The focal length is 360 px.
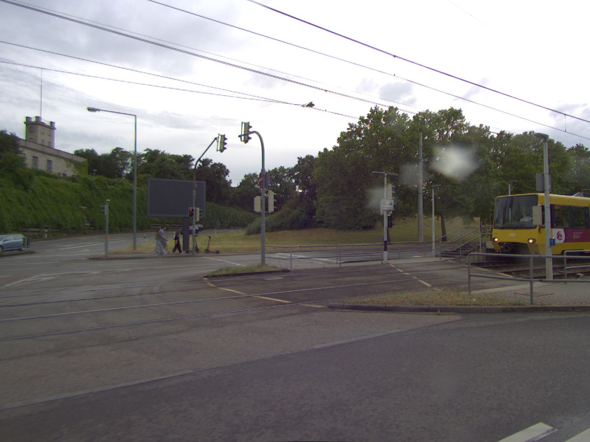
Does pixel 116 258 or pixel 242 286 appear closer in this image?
pixel 242 286

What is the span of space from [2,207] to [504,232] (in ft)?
166

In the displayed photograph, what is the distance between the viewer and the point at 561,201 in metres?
18.6

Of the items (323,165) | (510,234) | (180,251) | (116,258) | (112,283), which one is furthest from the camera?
(323,165)

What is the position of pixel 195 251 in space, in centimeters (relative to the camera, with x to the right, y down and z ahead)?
(-671, 201, 2493)

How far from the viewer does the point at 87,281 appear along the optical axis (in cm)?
1067

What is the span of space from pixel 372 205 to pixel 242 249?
56.0ft

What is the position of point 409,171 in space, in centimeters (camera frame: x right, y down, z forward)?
(1312, -542, 4104)

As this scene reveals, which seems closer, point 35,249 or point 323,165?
point 35,249

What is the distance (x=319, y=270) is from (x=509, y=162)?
46.9 meters

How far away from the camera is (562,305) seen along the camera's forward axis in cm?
651

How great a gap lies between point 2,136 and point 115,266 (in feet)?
178

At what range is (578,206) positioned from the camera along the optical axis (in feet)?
63.7

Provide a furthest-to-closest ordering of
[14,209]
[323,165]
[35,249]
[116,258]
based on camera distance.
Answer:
[14,209] → [323,165] → [35,249] → [116,258]

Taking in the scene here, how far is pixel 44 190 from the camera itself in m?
53.4

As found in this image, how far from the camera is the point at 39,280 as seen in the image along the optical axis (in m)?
11.0

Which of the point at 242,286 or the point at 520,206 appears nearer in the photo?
the point at 242,286

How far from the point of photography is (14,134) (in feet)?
185

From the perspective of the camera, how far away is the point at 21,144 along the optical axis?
211 ft

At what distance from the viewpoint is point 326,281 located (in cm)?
1000

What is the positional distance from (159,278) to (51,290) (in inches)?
107

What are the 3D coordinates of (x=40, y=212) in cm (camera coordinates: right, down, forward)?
(-3403, -109, 5034)

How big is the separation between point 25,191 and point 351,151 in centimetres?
4314
